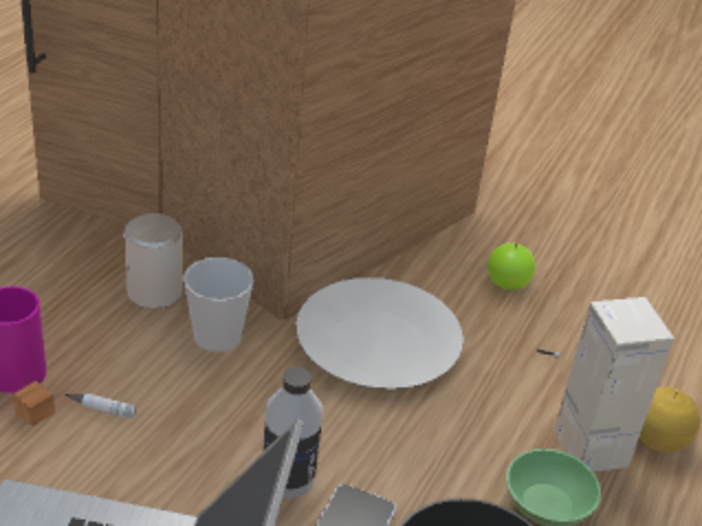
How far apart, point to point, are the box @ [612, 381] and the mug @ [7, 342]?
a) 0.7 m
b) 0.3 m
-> a
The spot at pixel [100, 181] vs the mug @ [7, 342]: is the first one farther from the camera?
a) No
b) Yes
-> b
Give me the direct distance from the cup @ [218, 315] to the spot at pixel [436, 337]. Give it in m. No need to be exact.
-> 0.3 m
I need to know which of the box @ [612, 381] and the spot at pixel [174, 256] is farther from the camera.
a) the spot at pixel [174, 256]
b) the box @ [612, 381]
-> a
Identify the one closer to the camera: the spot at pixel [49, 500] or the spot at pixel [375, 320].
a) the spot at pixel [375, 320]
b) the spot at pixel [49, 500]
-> b
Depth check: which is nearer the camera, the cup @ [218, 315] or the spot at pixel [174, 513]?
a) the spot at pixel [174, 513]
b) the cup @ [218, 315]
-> a
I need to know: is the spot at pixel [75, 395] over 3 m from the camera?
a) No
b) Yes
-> a
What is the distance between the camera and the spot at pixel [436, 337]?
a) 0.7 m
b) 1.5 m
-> b
